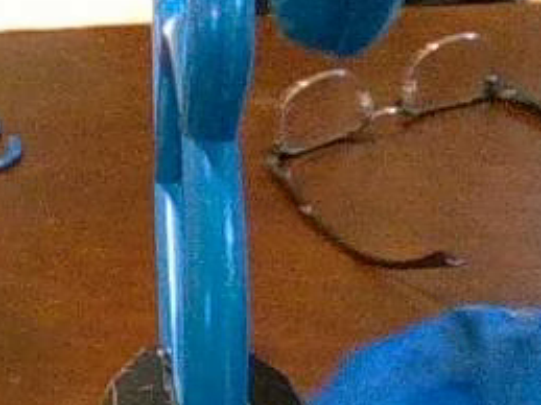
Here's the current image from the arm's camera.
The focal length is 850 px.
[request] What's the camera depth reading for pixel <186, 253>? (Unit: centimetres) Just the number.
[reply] 8.0
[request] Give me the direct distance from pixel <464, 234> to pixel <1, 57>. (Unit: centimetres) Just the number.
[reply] 39.8
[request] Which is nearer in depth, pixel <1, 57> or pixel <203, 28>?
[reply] pixel <203, 28>
